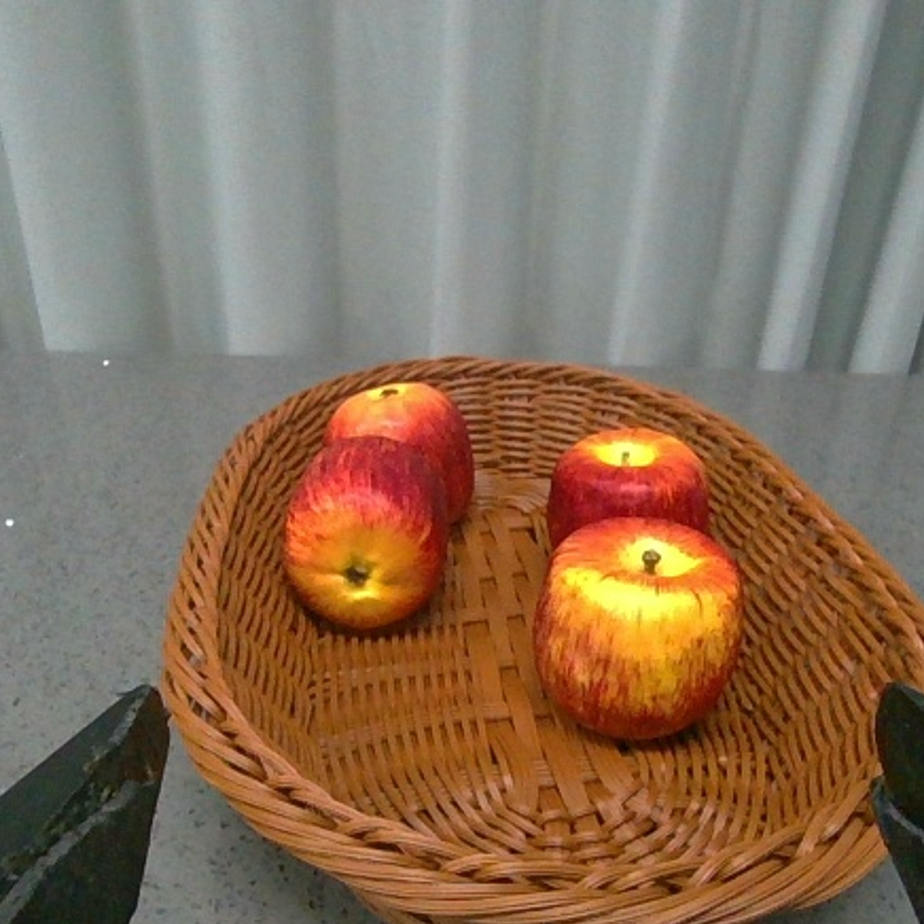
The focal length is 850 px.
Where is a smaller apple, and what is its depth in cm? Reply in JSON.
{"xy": [626, 480], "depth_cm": 33.0}
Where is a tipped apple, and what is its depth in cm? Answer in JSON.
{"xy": [365, 535], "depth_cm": 31.2}
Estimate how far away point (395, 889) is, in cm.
17.4
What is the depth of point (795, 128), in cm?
60.1
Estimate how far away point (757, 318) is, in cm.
67.0
